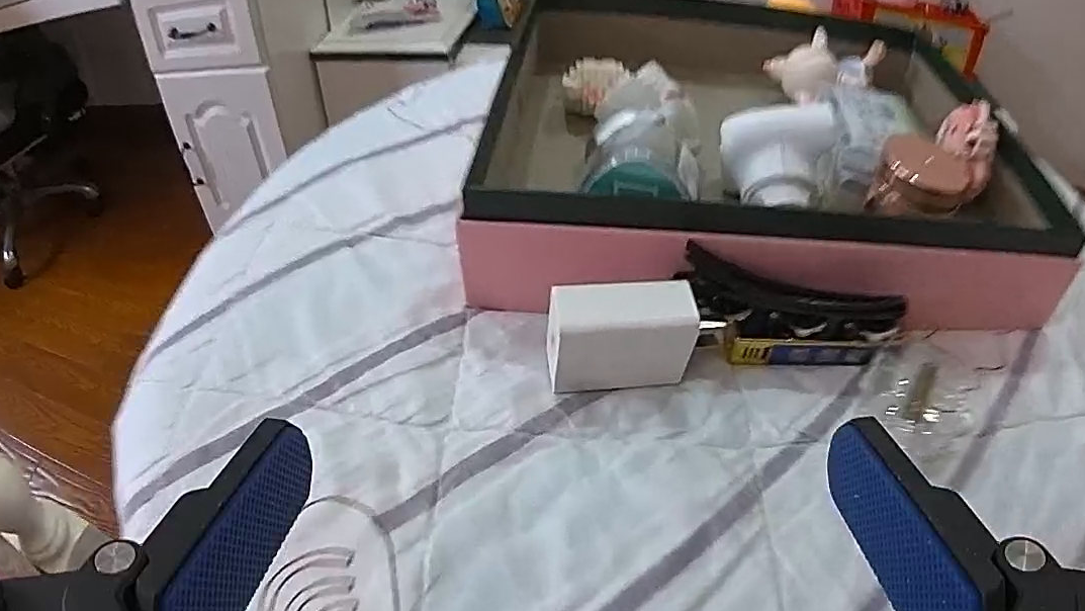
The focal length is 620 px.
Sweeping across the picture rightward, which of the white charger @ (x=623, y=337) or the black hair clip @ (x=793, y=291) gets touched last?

the black hair clip

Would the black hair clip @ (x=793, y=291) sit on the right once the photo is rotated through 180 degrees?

no

